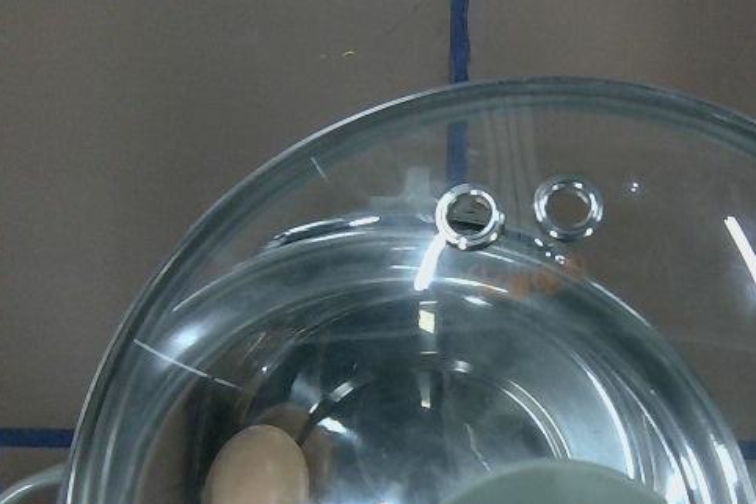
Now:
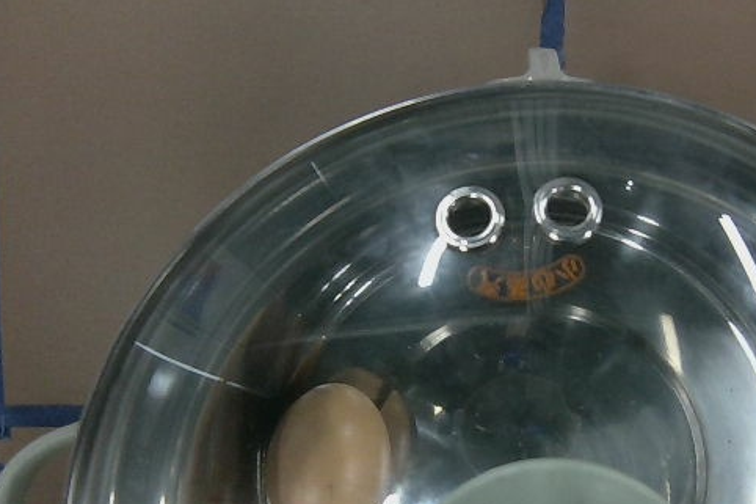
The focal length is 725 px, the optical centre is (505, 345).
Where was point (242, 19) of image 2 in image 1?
[187, 97]
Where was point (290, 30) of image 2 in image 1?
[229, 107]
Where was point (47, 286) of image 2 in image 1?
[22, 326]
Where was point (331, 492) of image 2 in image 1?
out of view
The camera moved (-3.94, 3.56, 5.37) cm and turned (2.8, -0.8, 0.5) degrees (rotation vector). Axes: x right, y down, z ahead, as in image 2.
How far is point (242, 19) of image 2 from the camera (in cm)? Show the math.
Same point in image 1: (187, 97)
Lens distortion: small
With the camera's turn undone = (187, 97) rotated by (-2.8, 0.8, -0.5) degrees = (202, 140)
Parallax in y = 140 - 19 = 121 px
Pixels from centre = 140 - 345 = -205 px
Depth = (focal length * move down - pixels from centre * move ahead) / parallax = (725 * 3.56 - (-205) * 5.37) / 121 = (2581 - (-1100.85)) / 121 = 3681.85 / 121 = 30.4 cm
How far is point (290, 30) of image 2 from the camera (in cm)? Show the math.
Same point in image 1: (229, 107)
Lens distortion: small
With the camera's turn undone = (229, 107) rotated by (-2.8, 0.8, -0.5) degrees = (243, 149)
Parallax in y = 149 - 30 = 119 px
Pixels from centre = 149 - 345 = -196 px
Depth = (focal length * move down - pixels from centre * move ahead) / parallax = (725 * 3.56 - (-196) * 5.37) / 119 = (2581 - (-1052.52)) / 119 = 3633.52 / 119 = 30.5 cm
